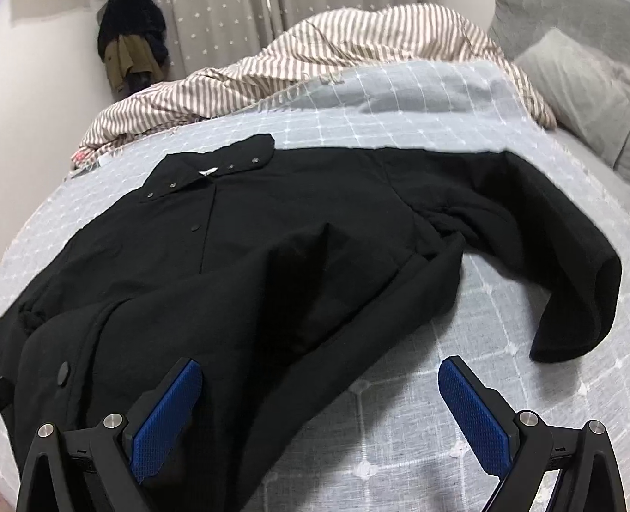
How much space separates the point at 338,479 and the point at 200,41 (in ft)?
9.61

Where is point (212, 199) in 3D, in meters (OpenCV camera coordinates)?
(-0.152, -0.084, 0.400)

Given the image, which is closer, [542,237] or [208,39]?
[542,237]

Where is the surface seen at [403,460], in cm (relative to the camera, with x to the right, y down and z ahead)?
(6.6, 15.2, 16.6)

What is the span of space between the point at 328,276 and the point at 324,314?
0.03 meters

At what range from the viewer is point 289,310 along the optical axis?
8.43 inches

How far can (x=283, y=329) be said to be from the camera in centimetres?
21.4

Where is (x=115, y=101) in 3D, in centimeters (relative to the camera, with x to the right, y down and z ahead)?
(-180.3, -143.4, 183.5)

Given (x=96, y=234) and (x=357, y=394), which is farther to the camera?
(x=96, y=234)

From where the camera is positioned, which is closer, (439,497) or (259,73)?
(439,497)

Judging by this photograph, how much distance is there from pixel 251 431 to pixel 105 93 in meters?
2.84

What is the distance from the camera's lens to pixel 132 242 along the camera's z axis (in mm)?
340

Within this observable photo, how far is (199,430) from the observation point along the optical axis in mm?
103

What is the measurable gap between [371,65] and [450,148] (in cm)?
40.5

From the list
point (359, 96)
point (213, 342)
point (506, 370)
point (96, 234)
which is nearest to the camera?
point (213, 342)

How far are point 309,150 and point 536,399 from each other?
470 millimetres

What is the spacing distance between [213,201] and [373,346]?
0.32 meters

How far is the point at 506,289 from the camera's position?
0.26 meters

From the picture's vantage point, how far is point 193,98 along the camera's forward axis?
2.684ft

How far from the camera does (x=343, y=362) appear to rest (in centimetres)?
16.1

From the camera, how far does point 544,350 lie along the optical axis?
185 mm

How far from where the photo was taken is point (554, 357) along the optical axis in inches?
7.27

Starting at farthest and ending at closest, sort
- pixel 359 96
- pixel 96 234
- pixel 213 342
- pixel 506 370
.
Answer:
pixel 359 96, pixel 96 234, pixel 506 370, pixel 213 342
